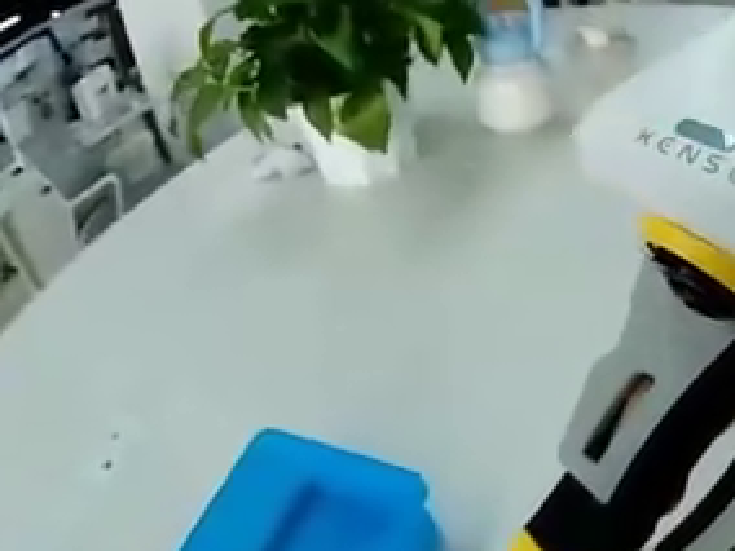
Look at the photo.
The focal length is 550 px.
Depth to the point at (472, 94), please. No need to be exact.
approximately 87 cm

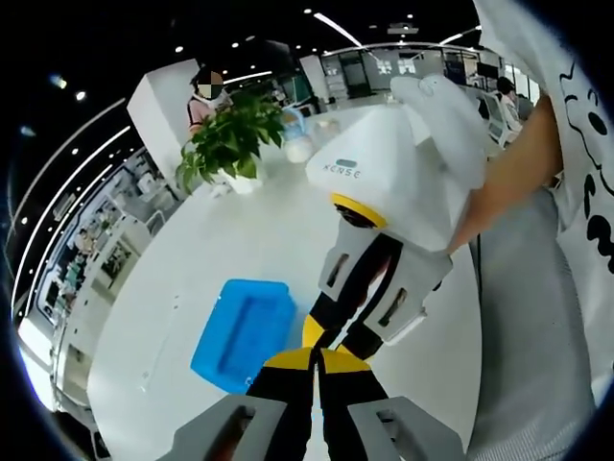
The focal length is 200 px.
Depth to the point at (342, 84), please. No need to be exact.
approximately 373 cm

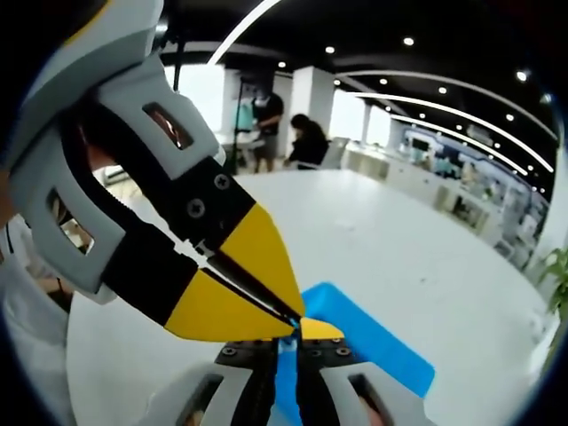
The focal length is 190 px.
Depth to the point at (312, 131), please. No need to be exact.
approximately 155 cm

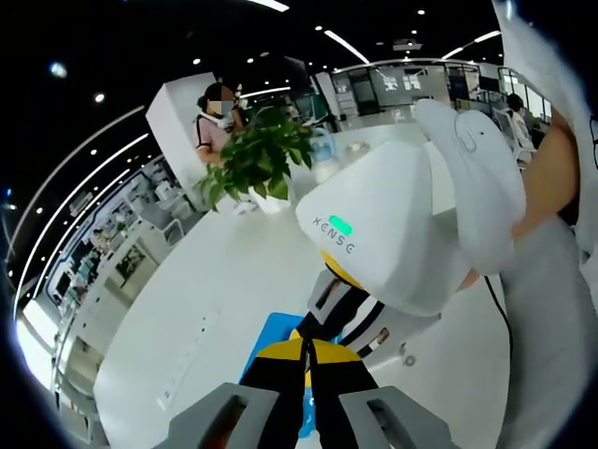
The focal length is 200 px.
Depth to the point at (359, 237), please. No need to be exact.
approximately 6 cm

